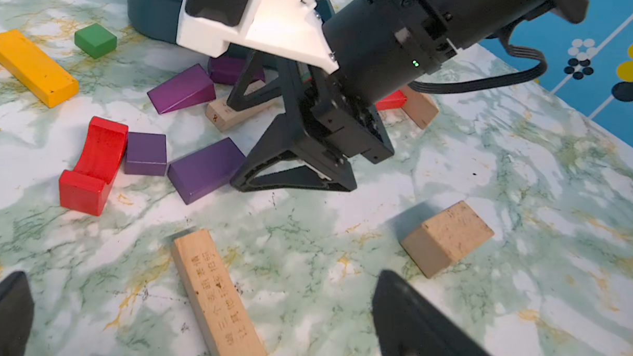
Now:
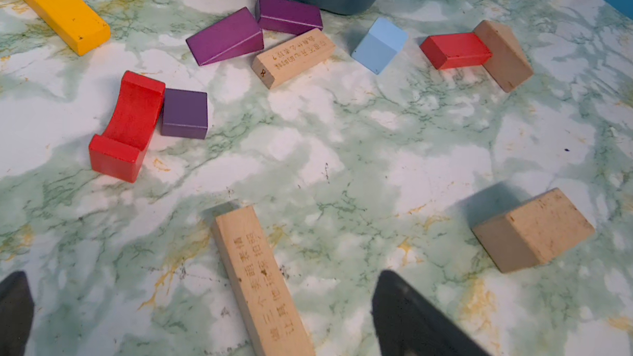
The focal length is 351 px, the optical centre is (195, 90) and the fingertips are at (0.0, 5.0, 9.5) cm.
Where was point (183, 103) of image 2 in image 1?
[145, 146]
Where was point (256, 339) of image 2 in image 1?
[213, 346]
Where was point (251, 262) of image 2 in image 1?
[206, 277]
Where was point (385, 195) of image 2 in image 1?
[325, 218]
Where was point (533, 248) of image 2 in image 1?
[445, 250]
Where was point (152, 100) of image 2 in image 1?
[117, 141]
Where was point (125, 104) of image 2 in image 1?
[92, 145]
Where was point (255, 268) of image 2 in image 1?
[210, 282]
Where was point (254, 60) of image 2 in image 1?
[207, 107]
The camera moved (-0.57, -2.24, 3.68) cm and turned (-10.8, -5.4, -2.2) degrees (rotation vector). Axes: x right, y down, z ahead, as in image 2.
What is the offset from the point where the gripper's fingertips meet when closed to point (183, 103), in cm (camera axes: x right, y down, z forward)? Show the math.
In image 1: (145, 146)
Lens distortion: small, but non-square pixels can throw off triangulation
Depth by eye ≈ 24.3 cm
Right of the camera = (x - centre x) · depth / focal length = (183 - 195) · 24.3 / 351 = -0.8 cm
Down from the camera = (y - centre y) · depth / focal length = (103 - 90) · 24.3 / 351 = 0.9 cm
Offset = (right, down, depth) - fingertips = (-0.8, 0.9, 24.3) - (0.0, 5.0, 9.5) = (-0.8, -4.1, 14.8) cm
Between the fingers? no
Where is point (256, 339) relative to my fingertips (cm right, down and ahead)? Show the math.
In image 1: (213, 346)
Lens distortion: small
With the camera's turn undone = (213, 346) rotated by (10.8, 5.4, 2.2) degrees = (235, 258)
Disparity in y = 258 - 339 = -81 px
Pixels from centre = 258 - 90 = 168 px
Depth = (focal length · move down - pixels from centre · move ahead) / disparity = (351 · (-2.24) - 168 · 3.68) / (-81) = (-786.24 - 618.24) / (-81) = -1404.48 / (-81) = 17.3 cm
Right of the camera ≈ 3.0 cm
Down from the camera ≈ 11.5 cm
Offset = (right, down, depth) - fingertips = (3.0, 11.5, 17.3) - (0.0, 5.0, 9.5) = (3.0, 6.5, 7.8) cm
Between the fingers? no
